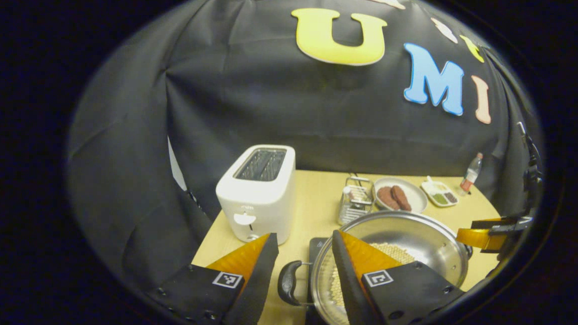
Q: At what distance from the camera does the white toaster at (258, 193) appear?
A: 252mm from the camera.
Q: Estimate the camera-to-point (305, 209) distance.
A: It's roughly 434mm from the lens.
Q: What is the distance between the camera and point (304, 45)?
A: 385mm, roughly.
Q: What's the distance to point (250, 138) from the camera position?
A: 571mm or so.
